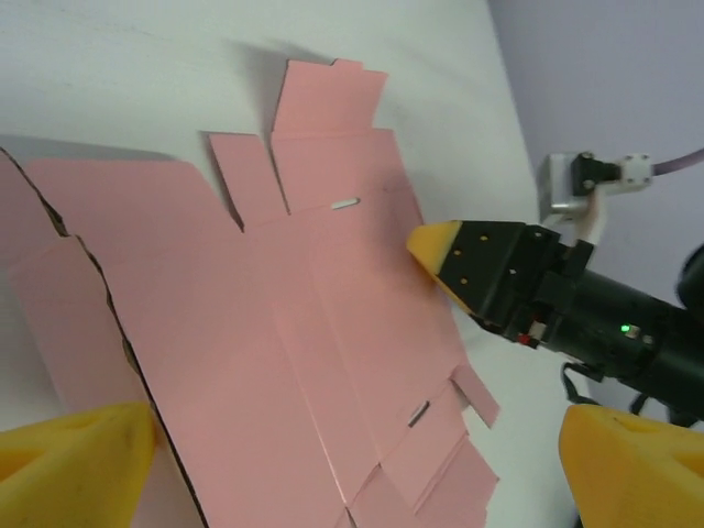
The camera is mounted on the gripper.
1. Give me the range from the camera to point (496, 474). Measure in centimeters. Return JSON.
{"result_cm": 35.1}
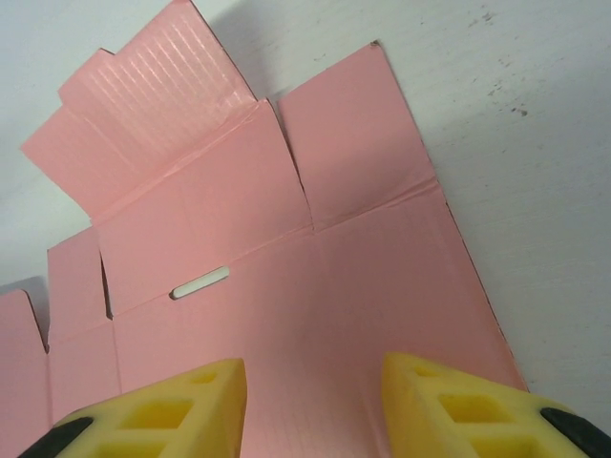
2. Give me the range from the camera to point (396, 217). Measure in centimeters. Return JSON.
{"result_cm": 9.7}
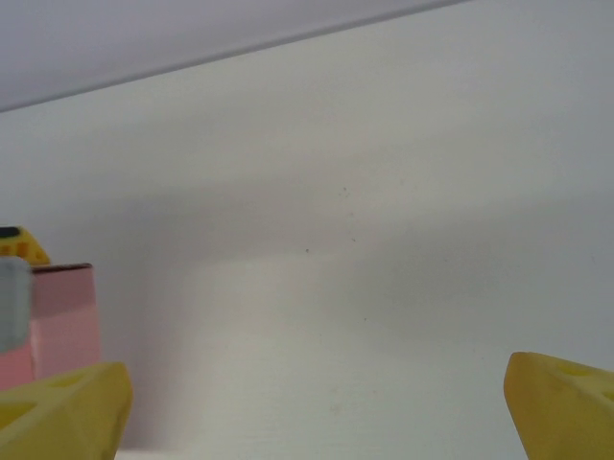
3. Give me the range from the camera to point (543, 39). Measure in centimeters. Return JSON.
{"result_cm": 39.5}
